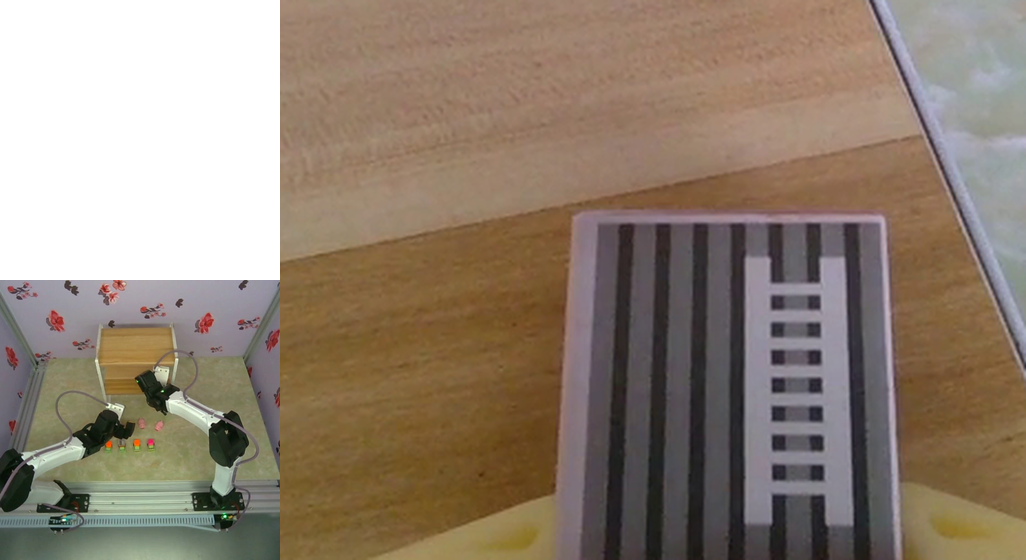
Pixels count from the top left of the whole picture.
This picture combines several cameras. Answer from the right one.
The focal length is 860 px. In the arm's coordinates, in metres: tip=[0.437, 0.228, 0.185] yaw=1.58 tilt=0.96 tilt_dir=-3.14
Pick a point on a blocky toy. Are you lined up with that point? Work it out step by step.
Blocky toy: pixel (735, 393)
Going straight down, the gripper lands at: (737, 529)
Offset right in the picture ≈ 0.000 m
Offset up in the picture ≈ 0.005 m
Picture right, in the arm's axes = (cos(yaw), sin(yaw)) = (cos(1.58), sin(1.58)) = (-0.009, 1.000)
Picture up, in the arm's axes = (-sin(yaw), cos(yaw)) = (-1.000, -0.009)
Move = offset right × picture right + offset up × picture up = 0.000 × (-0.009, 1.000) + 0.005 × (-1.000, -0.009) = (-0.005, 0.000) m
Target = tip + move = (0.437, 0.228) + (-0.005, 0.000) = (0.432, 0.228) m
Distance to move = √((-0.005)² + 0.000²) = 0.005 m
Lined up (within 0.02 m)? 0.005 < 0.02, so yes
